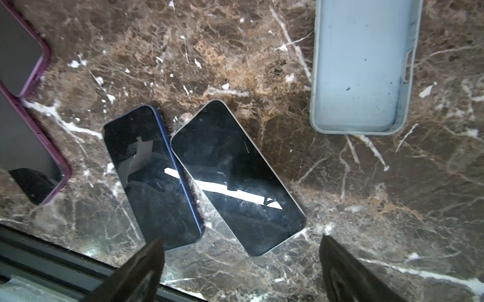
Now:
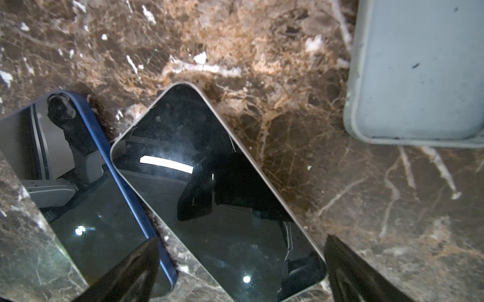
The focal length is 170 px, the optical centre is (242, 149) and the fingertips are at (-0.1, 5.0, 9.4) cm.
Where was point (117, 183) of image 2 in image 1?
[172, 159]
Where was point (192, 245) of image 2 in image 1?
[216, 203]
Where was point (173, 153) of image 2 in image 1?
[208, 140]
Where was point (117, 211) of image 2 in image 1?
[169, 179]
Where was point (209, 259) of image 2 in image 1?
[227, 214]
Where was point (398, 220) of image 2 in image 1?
[351, 186]
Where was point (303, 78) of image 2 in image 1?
[285, 97]
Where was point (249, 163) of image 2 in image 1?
[254, 147]
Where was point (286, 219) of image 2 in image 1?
[278, 186]
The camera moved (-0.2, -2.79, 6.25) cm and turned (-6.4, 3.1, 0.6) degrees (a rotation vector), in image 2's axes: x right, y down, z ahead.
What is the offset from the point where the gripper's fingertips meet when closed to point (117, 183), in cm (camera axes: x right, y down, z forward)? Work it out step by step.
Match in image 1: (172, 159)
Lens distortion: small
Without the rotation = (172, 159) rotated by (6.4, -3.1, -0.6) degrees = (161, 141)
Parallax in x = 161 − 117 = 44 px
Pixels from centre = 161 − 242 = -81 px
Depth = (focal length × move right − pixels from centre × move ahead) ÷ parallax = (170 × (-0.2) − (-81) × 6.25) ÷ 44 = (-34 − (-506.25)) ÷ 44 = 472.25 ÷ 44 = 10.7 cm
Right of the camera = (x − centre x) × depth ÷ focal length = (117 − 242) × 10.7 ÷ 170 = -7.9 cm
Down from the camera = (y − centre y) × depth ÷ focal length = (183 − 149) × 10.7 ÷ 170 = 2.1 cm
From the fingertips = (right, down, depth) − fingertips = (-7.9, 2.1, 10.7) − (-0.1, 5.0, 9.4) = (-7.8, -2.9, 1.3) cm
Between the fingers? no
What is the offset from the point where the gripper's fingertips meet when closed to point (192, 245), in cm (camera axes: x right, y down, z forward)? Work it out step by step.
Match in image 1: (216, 203)
Lens distortion: small
Without the rotation = (216, 203) rotated by (6.4, -3.1, -0.6) degrees = (208, 183)
Parallax in y = 183 − 245 = -62 px
Pixels from centre = 183 − 149 = 34 px
Depth = (focal length × move down − pixels from centre × move ahead) ÷ parallax = (170 × (-2.79) − 34 × 6.25) ÷ (-62) = (-474.3 − 212.5) ÷ (-62) = -686.8 ÷ (-62) = 11.1 cm
Right of the camera ≈ -3.3 cm
Down from the camera ≈ 5.9 cm
From the fingertips = (right, down, depth) − fingertips = (-3.3, 5.9, 11.1) − (-0.1, 5.0, 9.4) = (-3.2, 0.9, 1.7) cm
Between the fingers? maybe
